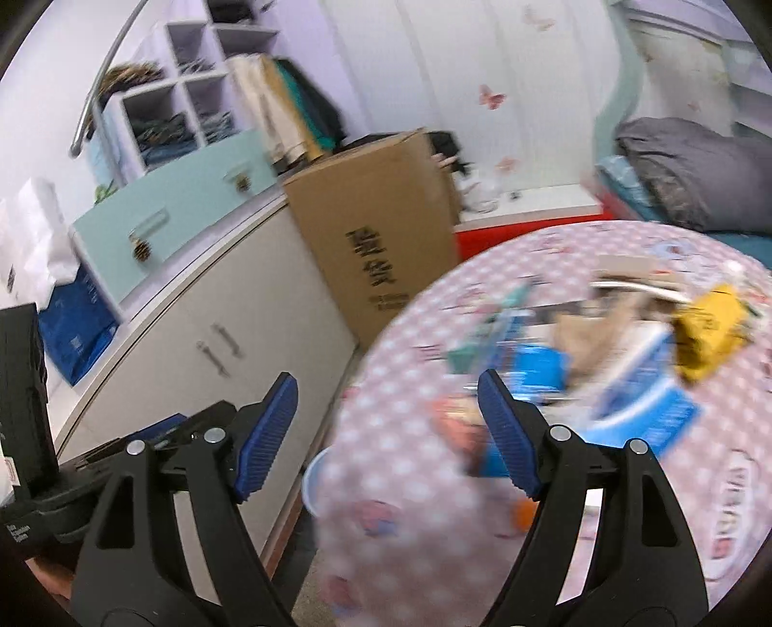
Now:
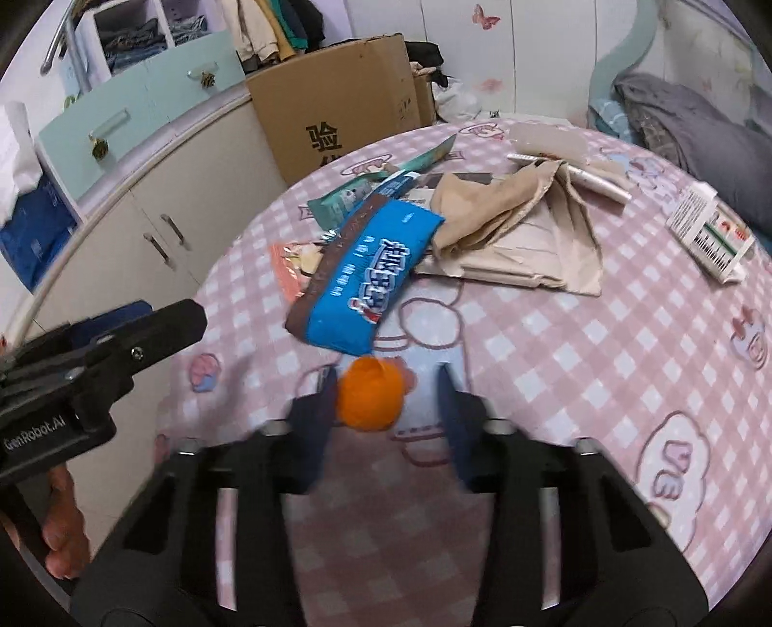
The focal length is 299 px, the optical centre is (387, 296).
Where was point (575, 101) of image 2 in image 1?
[583, 164]
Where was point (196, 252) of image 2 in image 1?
[250, 361]
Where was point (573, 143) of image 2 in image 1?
[642, 266]
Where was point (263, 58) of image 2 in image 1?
[293, 159]
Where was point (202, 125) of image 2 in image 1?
[245, 231]
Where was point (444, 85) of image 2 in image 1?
[466, 172]
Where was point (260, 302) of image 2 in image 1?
[418, 448]
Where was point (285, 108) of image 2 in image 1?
[325, 213]
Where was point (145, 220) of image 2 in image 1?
[197, 327]
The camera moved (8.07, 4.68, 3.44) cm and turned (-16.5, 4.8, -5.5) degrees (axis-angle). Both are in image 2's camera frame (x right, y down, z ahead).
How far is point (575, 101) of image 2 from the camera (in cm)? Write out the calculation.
In image 1: (583, 164)
Lens distortion: too large to triangulate
Estimated depth ≈ 97.6 cm
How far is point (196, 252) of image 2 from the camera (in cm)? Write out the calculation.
In image 1: (250, 361)
Lens distortion: too large to triangulate
Estimated depth ≈ 70.6 cm
